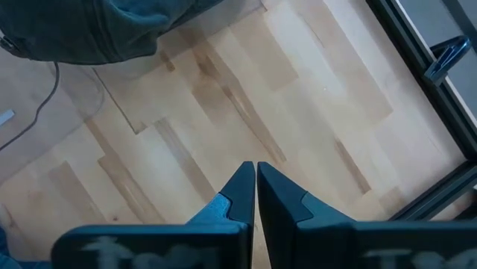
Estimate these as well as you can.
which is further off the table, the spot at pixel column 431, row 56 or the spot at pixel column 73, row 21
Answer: The spot at pixel column 73, row 21 is higher.
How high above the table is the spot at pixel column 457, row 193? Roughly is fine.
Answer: Its height is 0.02 m.
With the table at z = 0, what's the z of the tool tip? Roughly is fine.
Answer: I'd estimate 0.20 m.
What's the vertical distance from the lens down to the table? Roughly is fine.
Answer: It's 0.31 m up.
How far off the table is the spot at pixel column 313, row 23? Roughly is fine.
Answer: Its height is 0.00 m.
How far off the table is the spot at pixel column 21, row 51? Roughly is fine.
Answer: Its height is 0.12 m.
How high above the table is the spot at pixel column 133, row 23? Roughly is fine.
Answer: It's 0.14 m up.
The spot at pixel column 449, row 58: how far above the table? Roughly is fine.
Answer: Its height is 0.03 m.
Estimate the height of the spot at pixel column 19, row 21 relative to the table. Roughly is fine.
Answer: Its height is 0.14 m.
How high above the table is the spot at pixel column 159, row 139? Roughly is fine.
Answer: Its height is 0.00 m.
